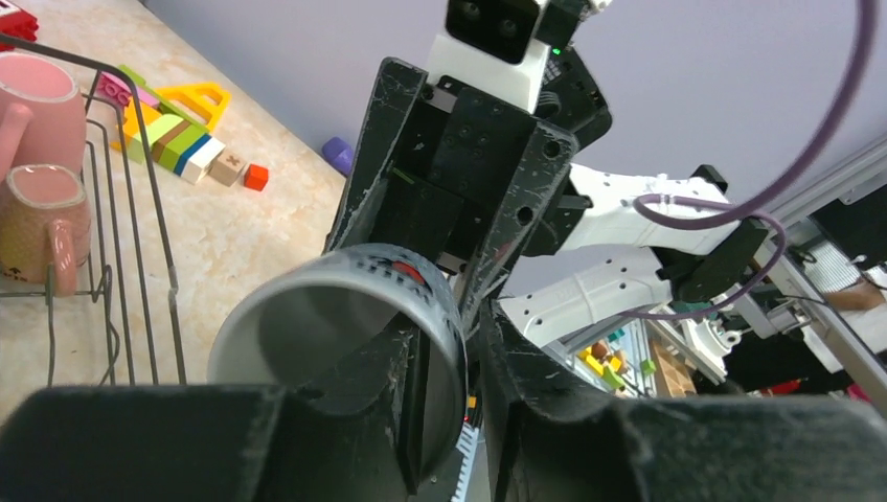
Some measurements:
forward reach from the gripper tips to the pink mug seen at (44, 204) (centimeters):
15.9
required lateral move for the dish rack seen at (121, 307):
left
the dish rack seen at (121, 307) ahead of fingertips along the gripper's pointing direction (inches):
6.1
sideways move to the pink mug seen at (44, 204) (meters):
left 0.303
